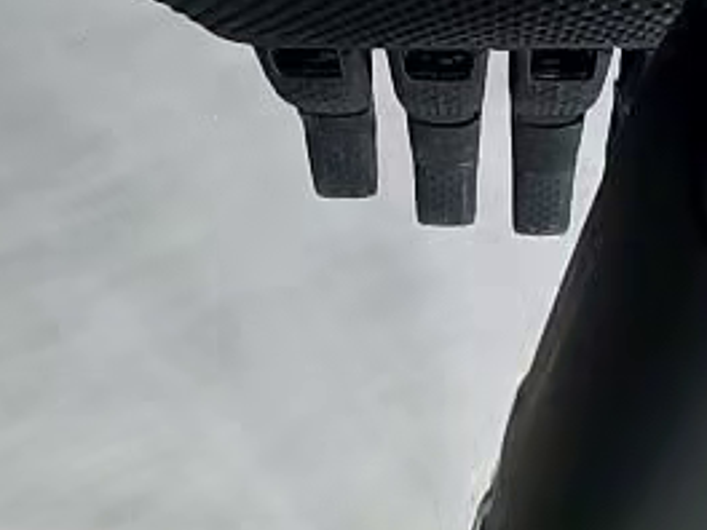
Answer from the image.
(1) The point at x=625, y=84 — depth in mm? Number only.
Solution: 113
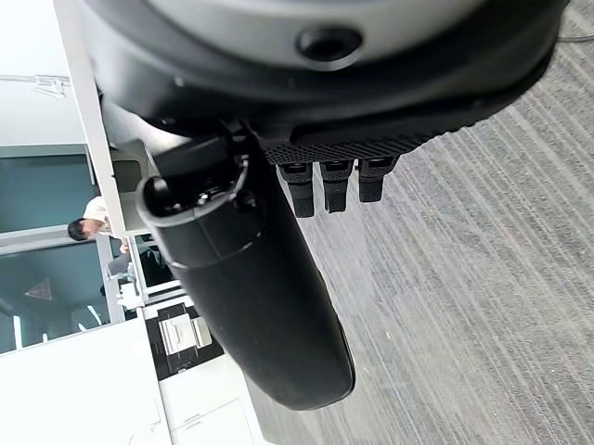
(2) The point at x=445, y=214 — depth in mm? Number only.
Solution: 673
